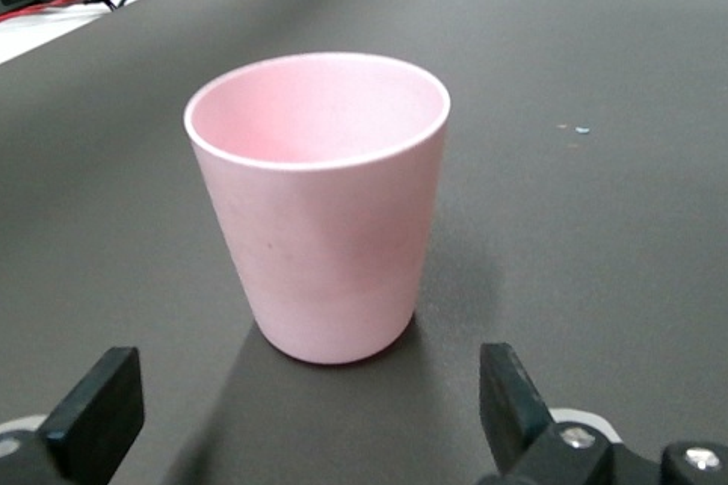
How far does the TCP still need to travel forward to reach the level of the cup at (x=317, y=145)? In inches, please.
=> 2.0 inches forward.
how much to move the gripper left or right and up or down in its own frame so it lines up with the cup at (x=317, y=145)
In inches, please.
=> 0.1 inches left and 2.5 inches up.
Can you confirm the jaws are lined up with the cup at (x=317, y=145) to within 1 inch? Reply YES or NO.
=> NO
